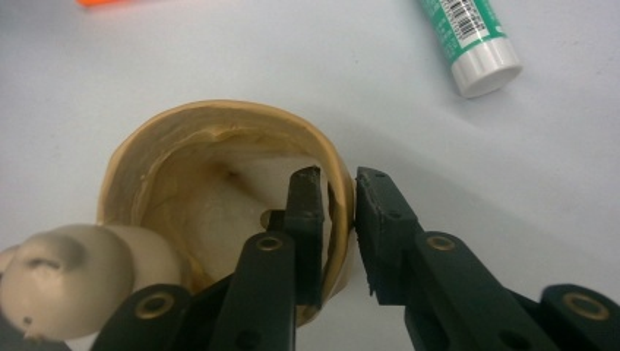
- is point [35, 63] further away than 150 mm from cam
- Yes
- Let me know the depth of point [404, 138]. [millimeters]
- 156 mm, roughly.
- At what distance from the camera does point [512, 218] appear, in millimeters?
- That's 136 mm.
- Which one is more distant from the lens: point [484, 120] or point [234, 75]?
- Point [234, 75] sits farther back.
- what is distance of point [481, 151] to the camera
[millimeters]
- Depth: 145 mm.
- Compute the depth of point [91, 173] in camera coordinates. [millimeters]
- Roughly 206 mm.
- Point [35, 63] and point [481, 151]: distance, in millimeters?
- 315 mm
